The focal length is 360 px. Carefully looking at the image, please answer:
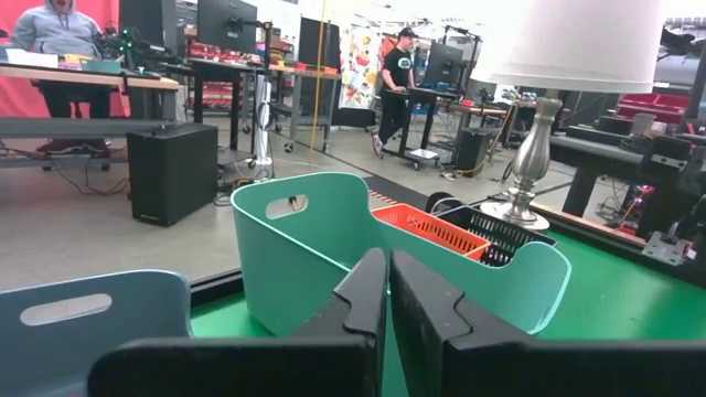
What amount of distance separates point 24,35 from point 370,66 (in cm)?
414.4

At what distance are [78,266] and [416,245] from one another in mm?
1971

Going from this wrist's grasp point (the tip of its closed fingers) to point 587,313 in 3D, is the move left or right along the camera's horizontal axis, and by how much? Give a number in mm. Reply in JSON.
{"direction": "right", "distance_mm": 276}

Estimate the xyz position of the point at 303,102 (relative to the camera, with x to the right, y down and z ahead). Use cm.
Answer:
(-68.4, -130.5, 466.8)

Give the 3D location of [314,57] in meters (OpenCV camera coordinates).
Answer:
(-0.518, -1.805, 4.468)

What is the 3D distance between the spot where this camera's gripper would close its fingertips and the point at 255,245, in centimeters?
20.3

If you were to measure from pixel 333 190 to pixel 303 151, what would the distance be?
4.112 meters

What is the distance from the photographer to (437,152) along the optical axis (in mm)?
4869

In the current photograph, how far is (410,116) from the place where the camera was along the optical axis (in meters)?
4.595

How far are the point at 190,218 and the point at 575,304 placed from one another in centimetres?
237.4

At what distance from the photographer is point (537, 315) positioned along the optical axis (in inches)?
11.14

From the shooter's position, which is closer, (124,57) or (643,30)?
(643,30)

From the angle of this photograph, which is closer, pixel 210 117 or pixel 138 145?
pixel 138 145

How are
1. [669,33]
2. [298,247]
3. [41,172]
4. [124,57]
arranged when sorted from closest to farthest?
[298,247] < [669,33] < [124,57] < [41,172]

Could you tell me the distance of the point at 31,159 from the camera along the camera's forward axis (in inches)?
89.70

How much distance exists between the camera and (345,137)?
18.281 feet

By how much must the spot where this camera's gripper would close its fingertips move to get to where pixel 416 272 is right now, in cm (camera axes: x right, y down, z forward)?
(0.4, -0.2, -2.3)

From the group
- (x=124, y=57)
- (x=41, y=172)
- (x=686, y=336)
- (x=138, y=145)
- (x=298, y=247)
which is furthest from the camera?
(x=41, y=172)

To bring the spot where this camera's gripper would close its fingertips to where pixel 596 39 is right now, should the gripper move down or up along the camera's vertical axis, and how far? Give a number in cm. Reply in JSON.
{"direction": "up", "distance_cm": 23.0}

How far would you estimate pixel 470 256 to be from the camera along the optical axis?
432 millimetres

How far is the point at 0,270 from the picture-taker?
63.67 inches

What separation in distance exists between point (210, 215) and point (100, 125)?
2.777ft

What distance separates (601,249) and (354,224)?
502 millimetres

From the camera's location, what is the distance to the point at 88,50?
226.5 cm

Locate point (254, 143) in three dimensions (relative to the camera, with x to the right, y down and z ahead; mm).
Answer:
(-1034, -587, 3622)

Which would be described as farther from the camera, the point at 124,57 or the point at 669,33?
the point at 124,57

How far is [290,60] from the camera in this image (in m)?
4.553
